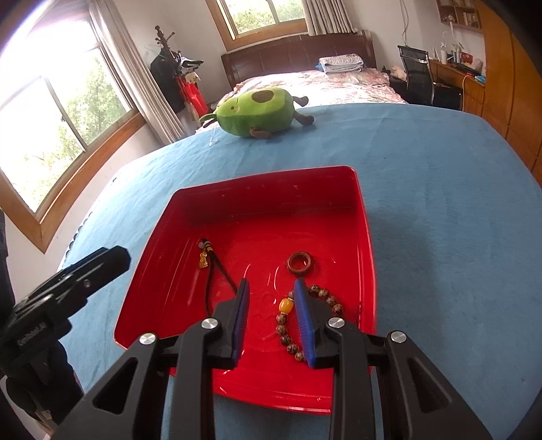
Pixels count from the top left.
the surface at x=149, y=151/the surface at x=223, y=407 farther from lens:
the surface at x=149, y=151
the surface at x=340, y=69/the surface at x=271, y=162 farther from lens:
the surface at x=340, y=69
the surface at x=394, y=217/the surface at x=118, y=308 farther from lens:
the surface at x=118, y=308
the surface at x=390, y=304 depth:
174 millimeters
distance between the surface at x=390, y=304 and the surface at x=394, y=217:
113 millimeters
